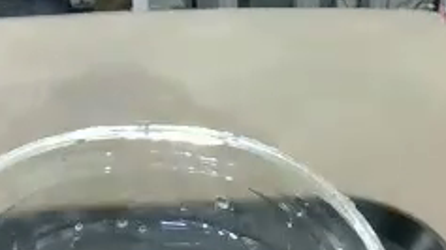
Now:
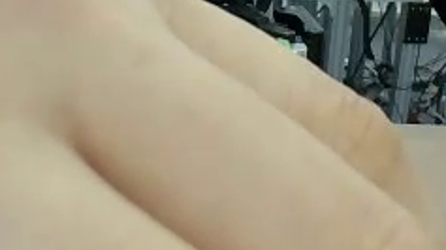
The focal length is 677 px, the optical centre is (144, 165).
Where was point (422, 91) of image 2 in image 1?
hidden
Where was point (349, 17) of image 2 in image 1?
out of view
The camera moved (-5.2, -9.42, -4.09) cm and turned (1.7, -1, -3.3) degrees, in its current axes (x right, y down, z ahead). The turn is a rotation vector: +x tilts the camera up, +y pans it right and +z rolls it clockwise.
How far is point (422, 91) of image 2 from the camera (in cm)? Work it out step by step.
In image 1: hidden, so can't triangulate
Depth ≈ 261.7 cm
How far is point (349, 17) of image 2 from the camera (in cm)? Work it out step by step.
In image 1: out of view, so can't triangulate
Depth ≈ 223.7 cm
